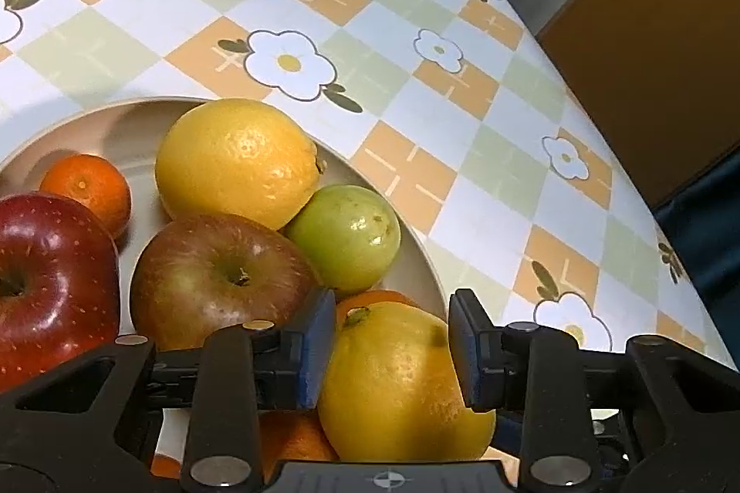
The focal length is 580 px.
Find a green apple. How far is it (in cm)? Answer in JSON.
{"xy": [348, 234], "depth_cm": 21.3}
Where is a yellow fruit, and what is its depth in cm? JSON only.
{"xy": [232, 157], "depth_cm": 19.4}
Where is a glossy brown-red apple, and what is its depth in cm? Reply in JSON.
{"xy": [26, 278], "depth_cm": 13.1}
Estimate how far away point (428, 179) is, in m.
0.316
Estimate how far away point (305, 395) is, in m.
0.102
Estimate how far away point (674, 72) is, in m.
0.696
